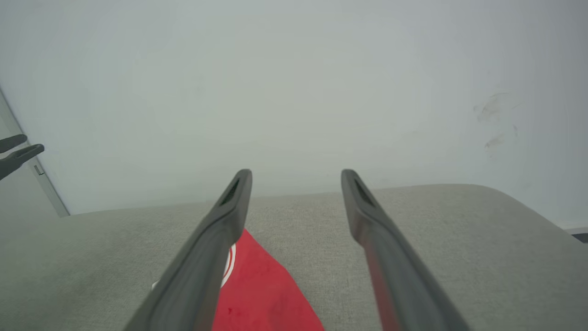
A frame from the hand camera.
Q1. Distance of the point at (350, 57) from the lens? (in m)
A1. 0.535

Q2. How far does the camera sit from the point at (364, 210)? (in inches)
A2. 3.2

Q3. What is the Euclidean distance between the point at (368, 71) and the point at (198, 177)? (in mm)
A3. 565

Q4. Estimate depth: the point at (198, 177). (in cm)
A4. 69.3

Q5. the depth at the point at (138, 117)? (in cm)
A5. 64.7

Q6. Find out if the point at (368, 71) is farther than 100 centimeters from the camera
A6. No

